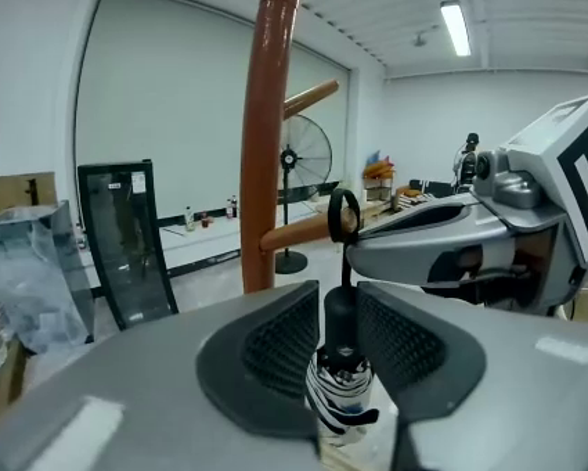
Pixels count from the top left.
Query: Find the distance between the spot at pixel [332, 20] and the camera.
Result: That's 1.773 m.
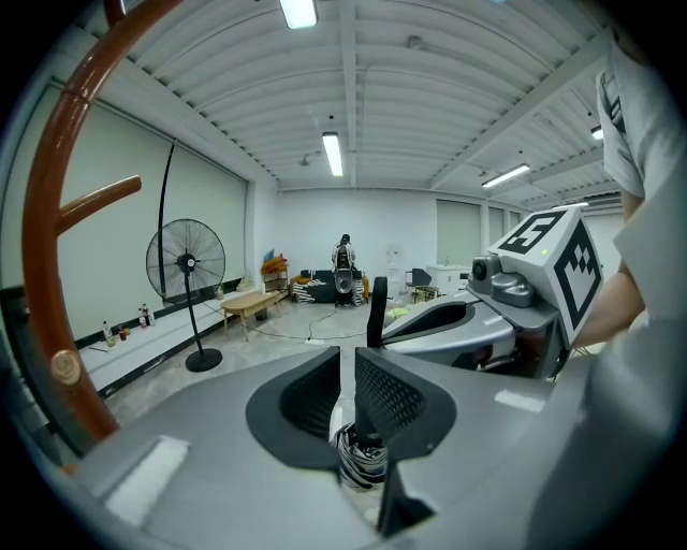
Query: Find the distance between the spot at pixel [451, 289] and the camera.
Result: That's 3.314 m.
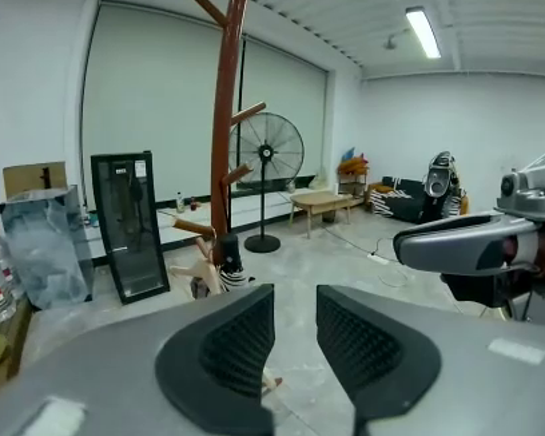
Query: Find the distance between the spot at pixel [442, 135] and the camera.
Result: That's 2.529 m.
